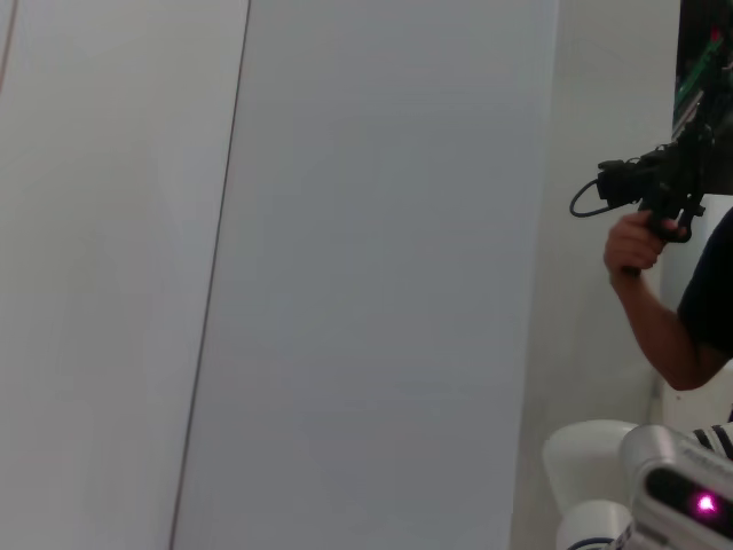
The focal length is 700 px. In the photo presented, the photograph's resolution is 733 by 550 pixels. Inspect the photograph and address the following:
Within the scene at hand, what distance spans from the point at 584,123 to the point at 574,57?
0.168 m

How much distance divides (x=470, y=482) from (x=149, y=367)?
0.378 metres

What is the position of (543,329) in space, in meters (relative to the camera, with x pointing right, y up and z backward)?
(0.419, -0.117, -1.590)

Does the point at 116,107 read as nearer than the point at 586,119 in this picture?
Yes

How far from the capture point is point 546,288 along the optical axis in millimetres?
1609

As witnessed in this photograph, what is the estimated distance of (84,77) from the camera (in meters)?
0.595

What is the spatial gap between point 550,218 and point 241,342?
1.004m

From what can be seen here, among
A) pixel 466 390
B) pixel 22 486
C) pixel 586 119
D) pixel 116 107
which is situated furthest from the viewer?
pixel 586 119

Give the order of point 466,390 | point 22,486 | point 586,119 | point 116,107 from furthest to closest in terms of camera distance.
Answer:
point 586,119, point 466,390, point 116,107, point 22,486

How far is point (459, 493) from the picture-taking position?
31.30 inches

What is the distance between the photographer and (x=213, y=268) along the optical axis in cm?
88.1

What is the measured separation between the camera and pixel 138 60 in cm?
67.7

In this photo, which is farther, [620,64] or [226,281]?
[620,64]

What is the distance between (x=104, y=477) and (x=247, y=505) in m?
0.202

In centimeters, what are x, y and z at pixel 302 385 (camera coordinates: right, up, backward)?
(-6.7, -12.9, -83.9)

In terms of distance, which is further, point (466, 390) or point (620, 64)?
point (620, 64)

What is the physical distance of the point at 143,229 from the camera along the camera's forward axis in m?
0.709

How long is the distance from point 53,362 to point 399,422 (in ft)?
1.289

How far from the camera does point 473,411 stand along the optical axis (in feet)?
2.650

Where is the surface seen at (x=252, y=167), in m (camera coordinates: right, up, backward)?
(-0.136, 0.142, -0.895)

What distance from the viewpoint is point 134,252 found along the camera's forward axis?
2.278 feet

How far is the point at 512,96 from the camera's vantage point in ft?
2.833

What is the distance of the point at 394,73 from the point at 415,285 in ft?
0.896
